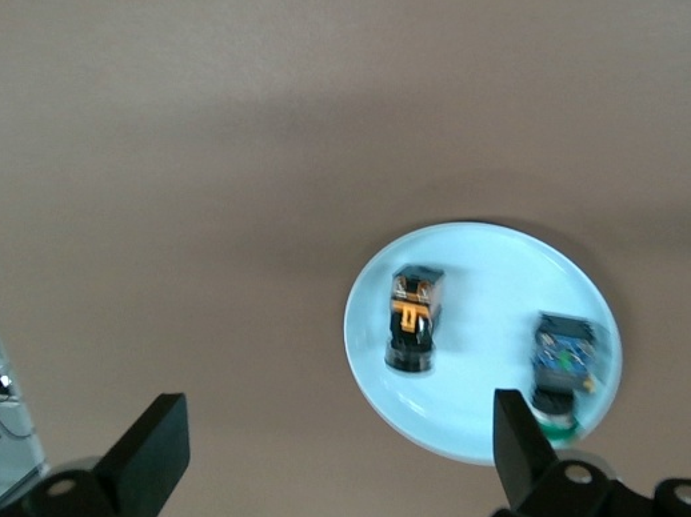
longest dimension the toy figurine located at column 415, row 293
1. 12.0 cm
2. 7.0 cm
3. 4.1 cm
2
Width of the toy figurine located at column 415, row 293 please.
1. 11.3 cm
2. 1.4 cm
3. 5.7 cm
4. 2.9 cm
4
Along the viewing direction, how far away is the blue plate?
1. 124.8 cm
2. 34.7 cm
3. 65.8 cm
4. 236.7 cm
2
What depth does the camera see the toy figurine located at column 415, row 293 at?
1. 69.7 cm
2. 15.5 cm
3. 7.3 cm
4. 32.8 cm
4
